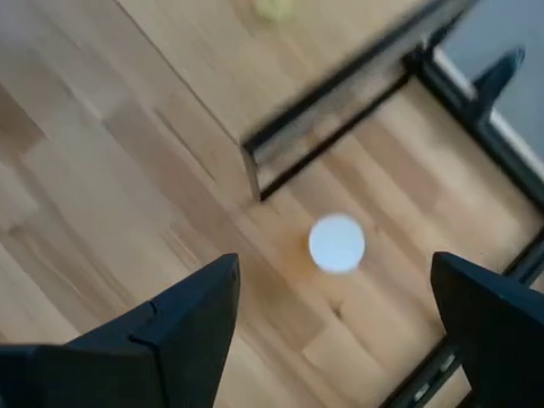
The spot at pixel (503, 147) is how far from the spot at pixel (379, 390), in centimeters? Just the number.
27.3
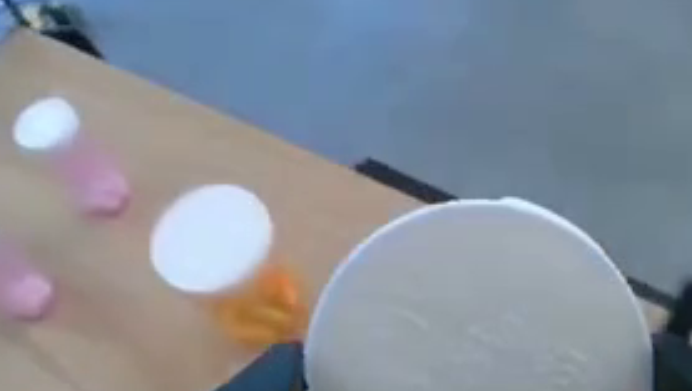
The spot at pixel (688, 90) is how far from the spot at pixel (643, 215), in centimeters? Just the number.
29.4
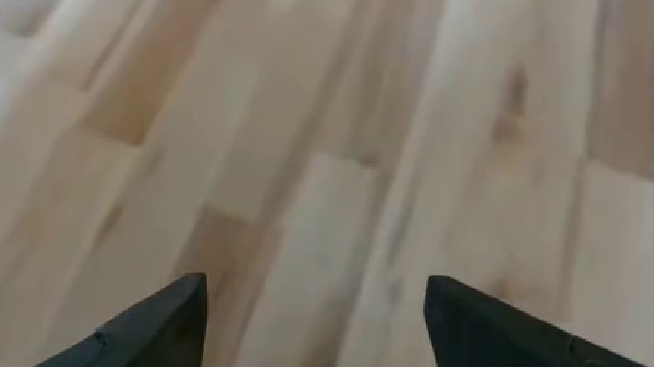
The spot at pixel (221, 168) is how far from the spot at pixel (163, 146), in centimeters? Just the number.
3.4
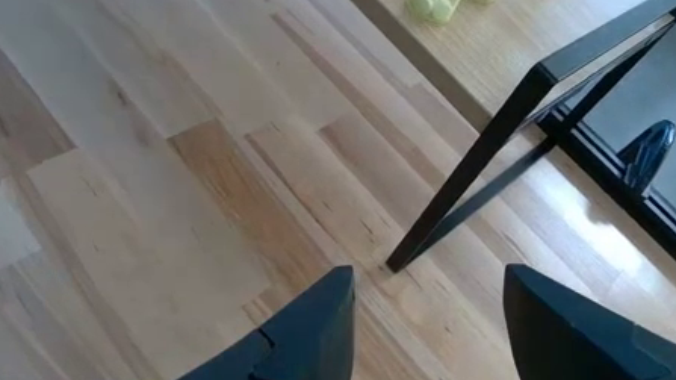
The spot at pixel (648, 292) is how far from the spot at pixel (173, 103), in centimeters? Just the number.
38.0
